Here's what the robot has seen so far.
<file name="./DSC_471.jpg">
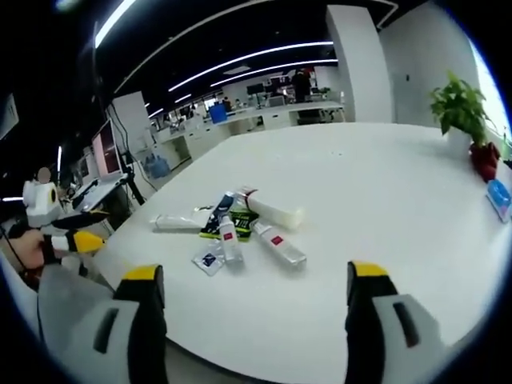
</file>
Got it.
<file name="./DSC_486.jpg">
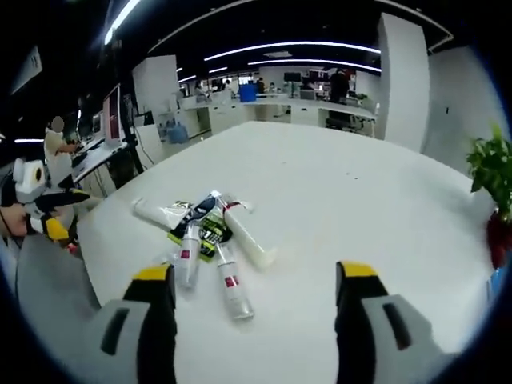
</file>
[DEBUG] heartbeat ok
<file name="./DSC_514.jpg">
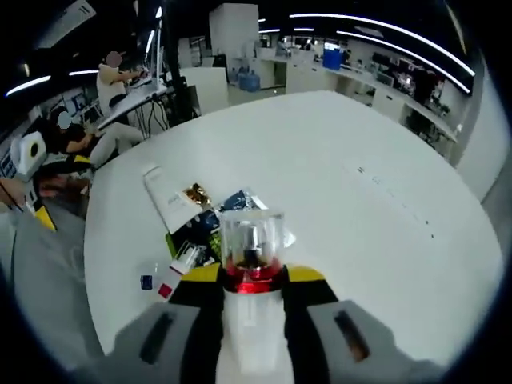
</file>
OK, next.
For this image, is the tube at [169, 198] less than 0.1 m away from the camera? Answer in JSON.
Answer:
{"estimate": false}
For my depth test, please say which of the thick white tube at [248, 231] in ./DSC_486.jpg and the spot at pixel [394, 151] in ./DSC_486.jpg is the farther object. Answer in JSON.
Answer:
{"estimate": "spot at pixel [394, 151] in ./DSC_486.jpg"}
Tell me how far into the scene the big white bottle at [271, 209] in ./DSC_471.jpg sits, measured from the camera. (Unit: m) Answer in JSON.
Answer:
{"estimate_m": 0.306}
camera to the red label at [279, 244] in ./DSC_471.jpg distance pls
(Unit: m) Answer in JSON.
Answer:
{"estimate_m": 0.231}
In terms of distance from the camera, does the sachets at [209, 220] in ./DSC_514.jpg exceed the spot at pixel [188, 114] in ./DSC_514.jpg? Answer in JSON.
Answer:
{"estimate": false}
